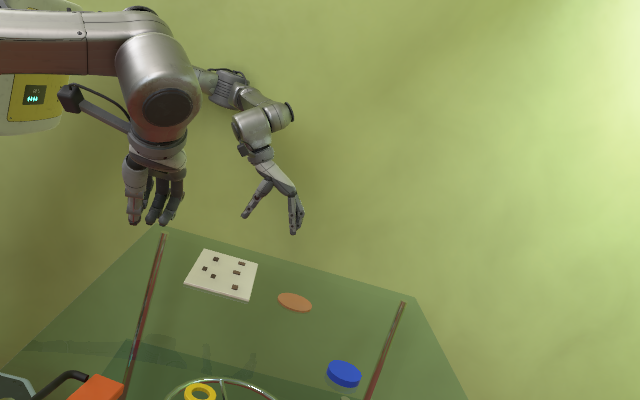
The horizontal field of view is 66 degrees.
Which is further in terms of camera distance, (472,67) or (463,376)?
(463,376)

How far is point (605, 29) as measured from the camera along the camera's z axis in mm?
1487

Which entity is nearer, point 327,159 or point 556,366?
point 327,159

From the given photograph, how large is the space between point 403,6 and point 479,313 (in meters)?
1.041

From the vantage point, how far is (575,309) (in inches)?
66.99

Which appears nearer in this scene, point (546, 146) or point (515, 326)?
point (546, 146)

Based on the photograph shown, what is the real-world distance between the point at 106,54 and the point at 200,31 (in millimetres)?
1015

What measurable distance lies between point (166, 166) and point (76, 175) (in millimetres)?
1126

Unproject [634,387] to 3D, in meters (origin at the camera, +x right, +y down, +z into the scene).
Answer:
(1.145, 0.682, 1.782)

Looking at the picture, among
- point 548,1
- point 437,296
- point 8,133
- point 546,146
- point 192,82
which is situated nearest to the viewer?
point 192,82

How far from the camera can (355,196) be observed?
5.190ft

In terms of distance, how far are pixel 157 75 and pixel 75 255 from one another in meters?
1.335

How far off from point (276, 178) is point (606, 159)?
111.9 cm

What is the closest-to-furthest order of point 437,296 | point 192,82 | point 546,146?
point 192,82 < point 546,146 < point 437,296

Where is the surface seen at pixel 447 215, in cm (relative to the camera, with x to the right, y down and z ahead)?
(41.8, 5.1, 160.7)

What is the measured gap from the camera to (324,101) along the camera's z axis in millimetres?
1509

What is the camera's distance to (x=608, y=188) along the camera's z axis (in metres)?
1.604

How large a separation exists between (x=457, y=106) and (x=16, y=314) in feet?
5.238

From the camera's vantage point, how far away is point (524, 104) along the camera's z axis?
1531 millimetres

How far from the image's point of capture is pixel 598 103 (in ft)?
5.046

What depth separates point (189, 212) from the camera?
5.170ft

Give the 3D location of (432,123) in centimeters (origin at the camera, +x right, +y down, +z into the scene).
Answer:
(35.3, -24.0, 153.5)

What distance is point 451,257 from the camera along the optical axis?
1.642 meters
